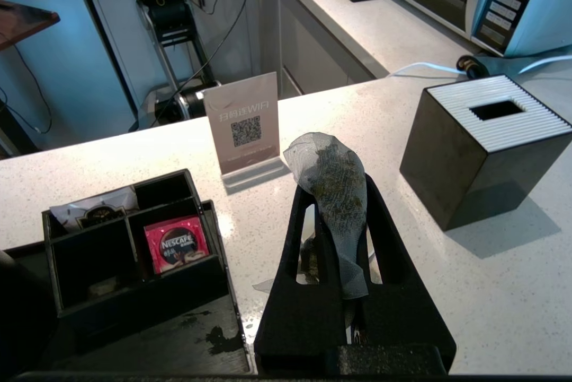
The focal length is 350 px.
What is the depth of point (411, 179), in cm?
53.2
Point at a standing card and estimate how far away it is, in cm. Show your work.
Position in the image: (244, 127)
Edge pixels: (212, 132), (277, 116)
Size in the image = sqrt((277 - 212)^2 + (132 - 116)^2) = 67 px
Physical size ≈ 9.7 cm
Distance from the camera = focal length * physical size / size in the image = 350 * 9.7 / 67 = 50.7 cm
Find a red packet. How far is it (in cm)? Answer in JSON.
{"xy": [176, 249], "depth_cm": 41.4}
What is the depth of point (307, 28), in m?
1.150
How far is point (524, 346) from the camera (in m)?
0.391
